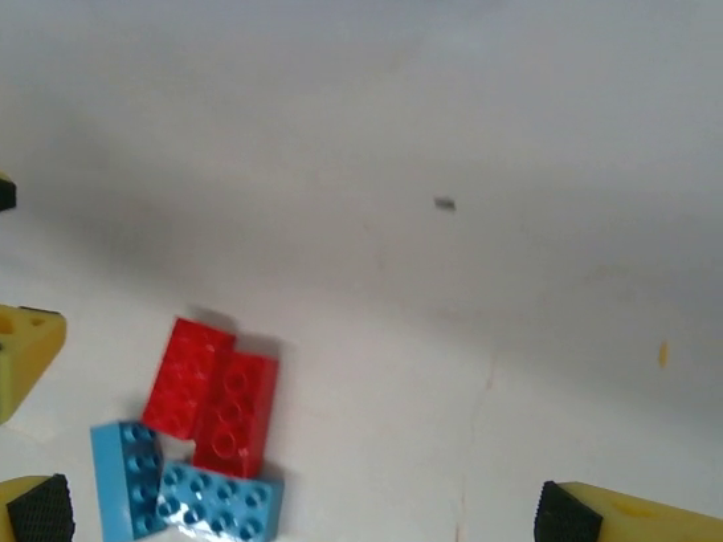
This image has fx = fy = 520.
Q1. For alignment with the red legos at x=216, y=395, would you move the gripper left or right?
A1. left

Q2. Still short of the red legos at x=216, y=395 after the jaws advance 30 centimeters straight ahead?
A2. no

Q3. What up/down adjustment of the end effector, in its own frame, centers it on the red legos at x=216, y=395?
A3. 8.8 centimeters down

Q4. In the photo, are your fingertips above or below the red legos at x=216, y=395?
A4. below

